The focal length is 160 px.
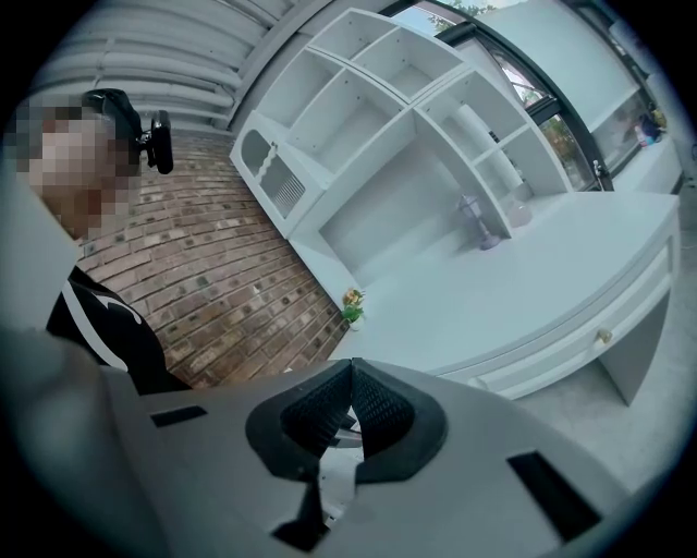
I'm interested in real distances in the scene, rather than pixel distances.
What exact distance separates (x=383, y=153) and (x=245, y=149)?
0.71m

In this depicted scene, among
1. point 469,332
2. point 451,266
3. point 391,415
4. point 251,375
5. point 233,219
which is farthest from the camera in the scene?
point 233,219

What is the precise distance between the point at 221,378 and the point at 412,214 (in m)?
1.02

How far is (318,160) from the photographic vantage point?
0.77 m

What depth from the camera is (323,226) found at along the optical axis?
95.5 cm

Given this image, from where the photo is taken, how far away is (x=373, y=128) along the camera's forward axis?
0.63 meters

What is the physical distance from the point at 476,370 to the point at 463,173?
1.903ft

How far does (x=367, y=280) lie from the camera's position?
3.185 feet

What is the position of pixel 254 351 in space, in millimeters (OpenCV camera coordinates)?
(-338, 265, 508)

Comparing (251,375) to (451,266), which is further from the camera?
(451,266)

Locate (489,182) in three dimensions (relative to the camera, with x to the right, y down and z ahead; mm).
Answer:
(624, -420, 541)

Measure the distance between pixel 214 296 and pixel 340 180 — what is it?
0.64 m

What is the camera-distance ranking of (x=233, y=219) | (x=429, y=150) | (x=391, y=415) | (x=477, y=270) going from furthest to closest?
(x=233, y=219) > (x=429, y=150) > (x=477, y=270) > (x=391, y=415)

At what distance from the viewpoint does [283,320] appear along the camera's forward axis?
26.00 inches

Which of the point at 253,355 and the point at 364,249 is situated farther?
the point at 364,249

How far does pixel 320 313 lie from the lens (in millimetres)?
832

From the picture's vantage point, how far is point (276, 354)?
559 millimetres

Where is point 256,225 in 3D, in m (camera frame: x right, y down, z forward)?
(-0.507, -0.282, 0.806)

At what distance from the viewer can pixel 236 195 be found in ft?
2.60

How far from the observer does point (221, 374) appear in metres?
0.39

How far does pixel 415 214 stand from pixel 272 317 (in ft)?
2.68

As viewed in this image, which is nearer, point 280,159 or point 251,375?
point 251,375

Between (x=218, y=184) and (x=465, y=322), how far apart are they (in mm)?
1235
